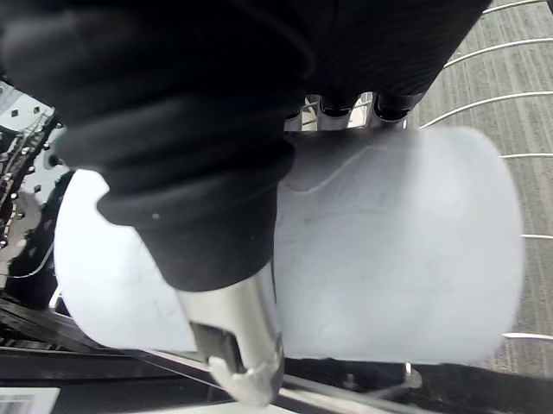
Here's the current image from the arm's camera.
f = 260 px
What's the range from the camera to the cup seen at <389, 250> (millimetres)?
about 84 mm
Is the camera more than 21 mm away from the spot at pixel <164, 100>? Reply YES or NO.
YES
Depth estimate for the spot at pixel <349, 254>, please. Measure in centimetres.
about 8.6 cm
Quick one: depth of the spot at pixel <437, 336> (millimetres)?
about 83 mm
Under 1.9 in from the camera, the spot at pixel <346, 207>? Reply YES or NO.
NO
